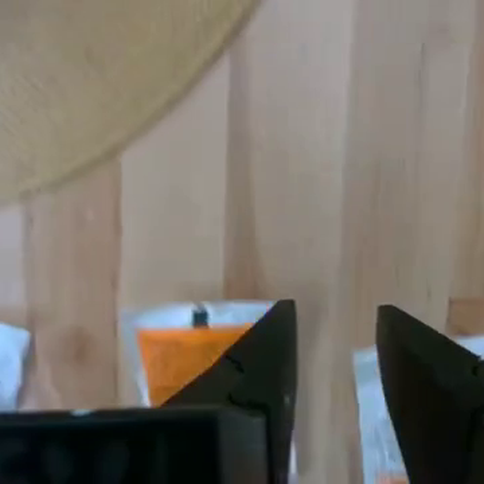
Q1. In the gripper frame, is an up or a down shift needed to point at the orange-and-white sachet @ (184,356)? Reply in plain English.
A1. You'd move down.

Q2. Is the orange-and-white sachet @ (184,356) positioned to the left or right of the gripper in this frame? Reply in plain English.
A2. From what I can see, left.

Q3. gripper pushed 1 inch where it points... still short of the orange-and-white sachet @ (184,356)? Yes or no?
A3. Yes.

